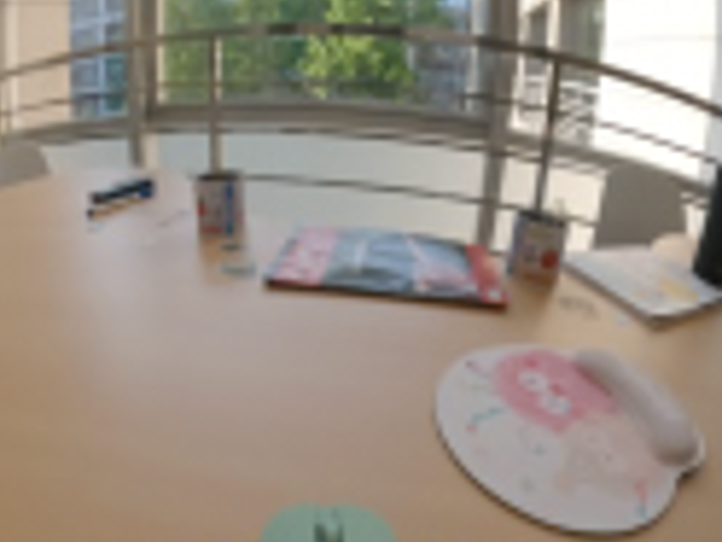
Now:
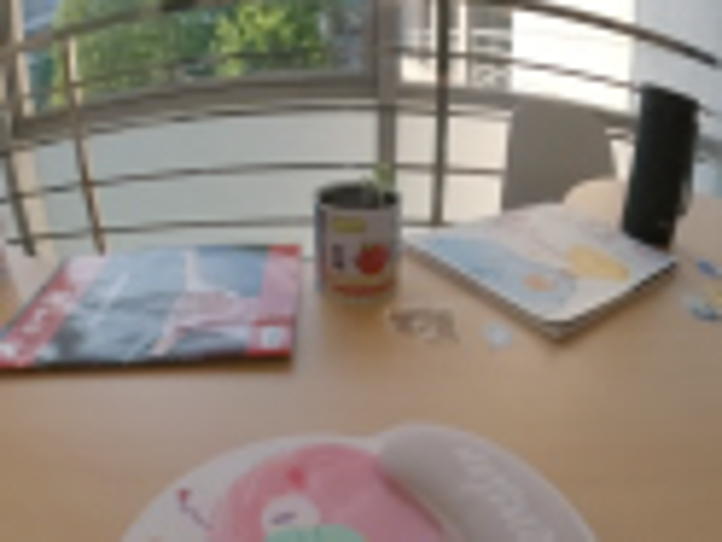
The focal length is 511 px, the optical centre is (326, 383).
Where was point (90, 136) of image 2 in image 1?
[225, 133]
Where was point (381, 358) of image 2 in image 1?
[557, 318]
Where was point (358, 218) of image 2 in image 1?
[543, 230]
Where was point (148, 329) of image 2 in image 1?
[401, 277]
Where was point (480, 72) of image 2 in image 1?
[579, 130]
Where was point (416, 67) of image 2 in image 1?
[526, 118]
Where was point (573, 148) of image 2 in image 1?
[653, 207]
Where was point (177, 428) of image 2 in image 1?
[447, 333]
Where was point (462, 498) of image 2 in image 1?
[623, 379]
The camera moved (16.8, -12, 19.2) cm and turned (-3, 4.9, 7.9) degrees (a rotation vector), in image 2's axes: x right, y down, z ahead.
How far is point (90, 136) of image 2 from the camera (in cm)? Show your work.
Match in image 1: (225, 133)
Lens distortion: too large to triangulate
Depth by eye: about 165.4 cm
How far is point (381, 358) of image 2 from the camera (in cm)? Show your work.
Match in image 1: (557, 318)
Lens distortion: too large to triangulate
Depth by eye: about 37.7 cm
